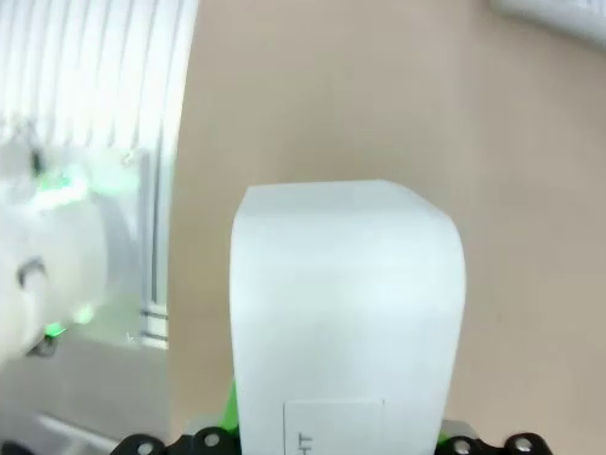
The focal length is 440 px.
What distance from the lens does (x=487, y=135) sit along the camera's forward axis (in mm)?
285

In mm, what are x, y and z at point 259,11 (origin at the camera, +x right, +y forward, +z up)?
(-30, 283, 152)

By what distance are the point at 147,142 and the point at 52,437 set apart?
1570 mm

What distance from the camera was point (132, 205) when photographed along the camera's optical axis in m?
0.458

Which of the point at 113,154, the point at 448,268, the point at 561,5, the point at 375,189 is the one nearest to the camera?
the point at 448,268

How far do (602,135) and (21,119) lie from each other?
0.608m

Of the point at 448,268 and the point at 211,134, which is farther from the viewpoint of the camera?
the point at 211,134

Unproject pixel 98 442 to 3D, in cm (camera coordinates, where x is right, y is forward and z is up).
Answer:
(-74.5, 135.1, -77.5)

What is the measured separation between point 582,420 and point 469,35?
0.348 meters

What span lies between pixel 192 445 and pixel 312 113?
23.6cm

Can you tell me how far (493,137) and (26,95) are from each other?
1.687 feet

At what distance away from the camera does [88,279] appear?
1.361 ft

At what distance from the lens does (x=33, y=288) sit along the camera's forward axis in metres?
0.329

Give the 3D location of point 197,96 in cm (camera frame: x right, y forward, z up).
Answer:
(-7.5, 30.1, 9.5)

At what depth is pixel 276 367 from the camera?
0.285 ft

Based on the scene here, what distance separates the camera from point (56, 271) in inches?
14.34

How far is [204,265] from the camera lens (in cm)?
32.9

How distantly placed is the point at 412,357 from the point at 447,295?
0.049ft

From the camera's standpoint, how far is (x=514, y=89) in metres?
0.275

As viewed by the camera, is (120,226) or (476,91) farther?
(120,226)

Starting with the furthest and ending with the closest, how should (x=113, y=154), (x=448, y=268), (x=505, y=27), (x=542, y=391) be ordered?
(x=113, y=154), (x=542, y=391), (x=505, y=27), (x=448, y=268)

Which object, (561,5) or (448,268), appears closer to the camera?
(448,268)

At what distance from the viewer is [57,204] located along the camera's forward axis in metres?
0.404
